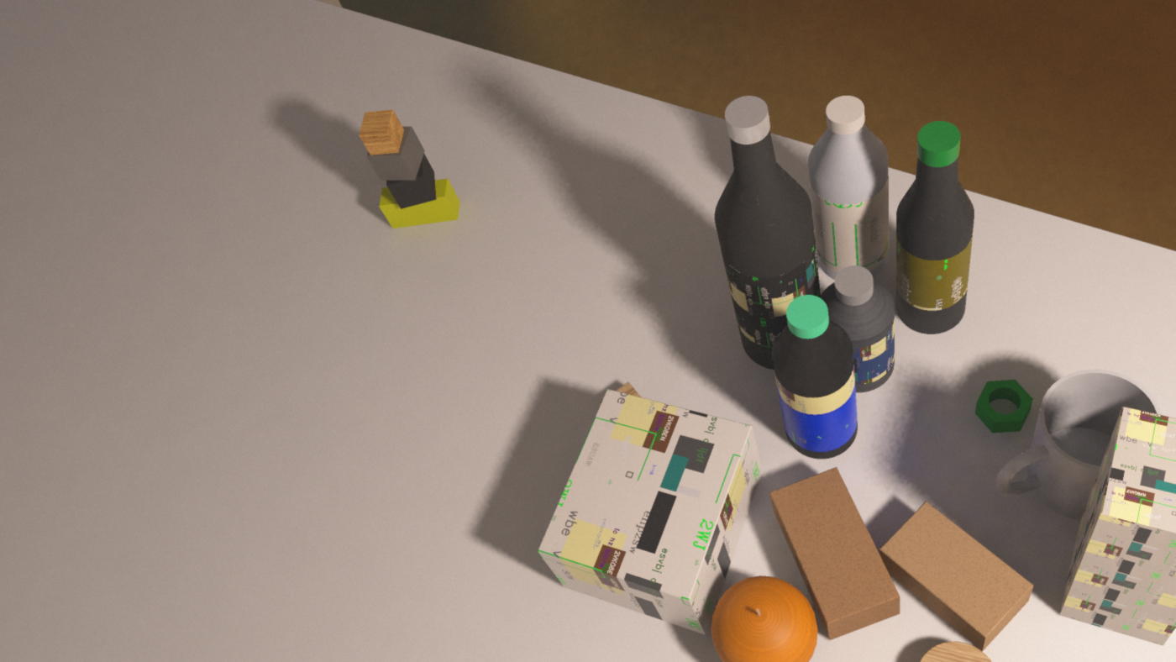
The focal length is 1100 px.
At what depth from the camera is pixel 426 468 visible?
3.373 ft

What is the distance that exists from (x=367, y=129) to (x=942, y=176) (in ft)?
1.795

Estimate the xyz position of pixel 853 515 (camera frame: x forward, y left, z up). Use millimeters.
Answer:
(863, -209, -145)

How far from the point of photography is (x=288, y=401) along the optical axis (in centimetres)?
110.6

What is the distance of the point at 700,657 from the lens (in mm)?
877

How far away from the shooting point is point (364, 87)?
4.361 ft

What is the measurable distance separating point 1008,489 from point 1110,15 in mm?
1690

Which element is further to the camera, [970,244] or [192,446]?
[192,446]

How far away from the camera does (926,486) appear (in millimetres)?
907

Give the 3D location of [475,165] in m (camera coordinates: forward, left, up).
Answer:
(1.219, 0.126, 0.184)

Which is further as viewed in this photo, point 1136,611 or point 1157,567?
point 1136,611

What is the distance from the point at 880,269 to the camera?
1.021 m

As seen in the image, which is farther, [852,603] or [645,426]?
[645,426]

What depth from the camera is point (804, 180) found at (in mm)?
1102

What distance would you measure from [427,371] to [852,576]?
46.1cm

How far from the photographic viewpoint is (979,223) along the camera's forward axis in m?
1.028

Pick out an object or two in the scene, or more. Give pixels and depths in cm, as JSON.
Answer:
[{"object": "box", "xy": [654, 509], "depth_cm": 85.7}]

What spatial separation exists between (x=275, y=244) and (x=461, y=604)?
495 millimetres
